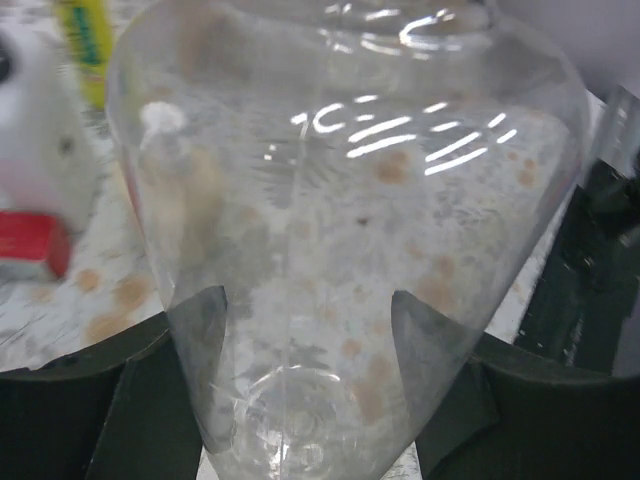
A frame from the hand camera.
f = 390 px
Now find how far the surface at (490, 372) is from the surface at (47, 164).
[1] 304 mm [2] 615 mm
1
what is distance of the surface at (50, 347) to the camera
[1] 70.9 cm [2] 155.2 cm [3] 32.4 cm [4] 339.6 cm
3
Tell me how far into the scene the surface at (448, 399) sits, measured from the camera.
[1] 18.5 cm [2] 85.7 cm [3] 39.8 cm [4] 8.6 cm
4
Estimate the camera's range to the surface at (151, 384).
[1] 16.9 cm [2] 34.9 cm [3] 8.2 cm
3
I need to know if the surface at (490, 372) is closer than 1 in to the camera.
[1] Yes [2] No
2
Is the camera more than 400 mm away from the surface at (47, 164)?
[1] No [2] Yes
1
